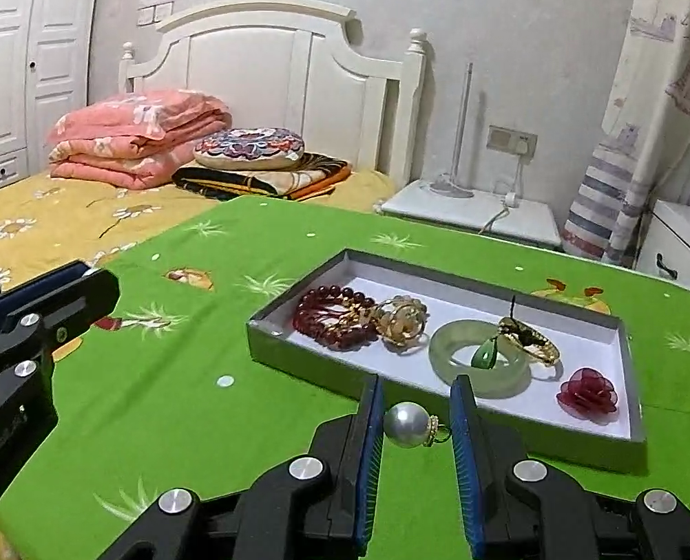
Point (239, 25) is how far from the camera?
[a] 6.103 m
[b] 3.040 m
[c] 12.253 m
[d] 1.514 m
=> [d] 1.514 m
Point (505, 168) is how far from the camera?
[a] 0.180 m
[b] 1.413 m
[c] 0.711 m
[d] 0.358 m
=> [b] 1.413 m
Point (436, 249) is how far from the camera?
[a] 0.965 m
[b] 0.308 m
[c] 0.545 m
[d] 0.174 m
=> [c] 0.545 m
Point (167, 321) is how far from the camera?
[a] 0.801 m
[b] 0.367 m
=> [b] 0.367 m
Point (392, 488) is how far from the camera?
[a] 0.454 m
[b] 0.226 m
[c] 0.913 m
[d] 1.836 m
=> [b] 0.226 m
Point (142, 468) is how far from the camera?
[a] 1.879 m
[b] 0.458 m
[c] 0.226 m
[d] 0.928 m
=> [c] 0.226 m
